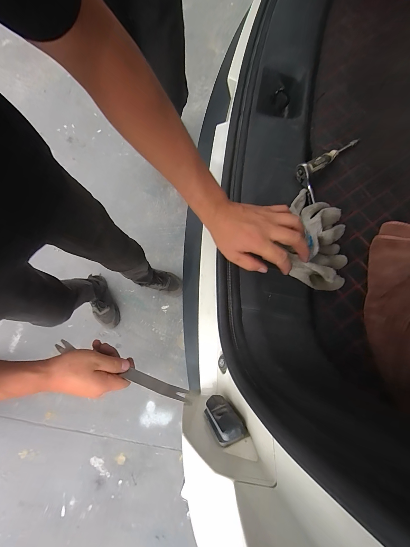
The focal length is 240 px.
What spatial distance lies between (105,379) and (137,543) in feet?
3.43

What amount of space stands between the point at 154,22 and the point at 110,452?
1.50 metres

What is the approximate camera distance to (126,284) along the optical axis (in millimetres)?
1141

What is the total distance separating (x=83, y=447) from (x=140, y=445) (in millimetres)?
233

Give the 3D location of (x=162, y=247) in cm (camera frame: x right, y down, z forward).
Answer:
(-21.3, -13.0, 117.8)

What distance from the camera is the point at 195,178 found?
0.31m

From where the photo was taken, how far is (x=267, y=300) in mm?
381

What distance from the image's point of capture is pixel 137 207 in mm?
1250

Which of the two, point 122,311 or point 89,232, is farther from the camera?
point 122,311

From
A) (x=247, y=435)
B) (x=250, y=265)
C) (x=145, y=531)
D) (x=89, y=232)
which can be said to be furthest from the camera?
(x=145, y=531)

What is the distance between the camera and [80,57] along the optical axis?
0.24 metres

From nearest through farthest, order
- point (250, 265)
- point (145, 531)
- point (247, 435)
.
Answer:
point (247, 435), point (250, 265), point (145, 531)

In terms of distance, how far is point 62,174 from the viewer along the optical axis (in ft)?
1.57

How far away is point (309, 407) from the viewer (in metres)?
0.24

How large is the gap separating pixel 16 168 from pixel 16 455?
118.4 centimetres

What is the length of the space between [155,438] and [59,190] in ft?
3.33

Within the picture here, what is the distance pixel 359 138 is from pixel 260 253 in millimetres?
385

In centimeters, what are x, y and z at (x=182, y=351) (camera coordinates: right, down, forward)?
(-10.1, 35.6, 107.5)

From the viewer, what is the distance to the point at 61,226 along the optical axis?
1.605ft

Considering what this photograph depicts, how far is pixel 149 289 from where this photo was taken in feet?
3.72

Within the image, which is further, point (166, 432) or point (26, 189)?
point (166, 432)

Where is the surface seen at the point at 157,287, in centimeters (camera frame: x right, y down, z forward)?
(-21.7, 6.2, 107.1)
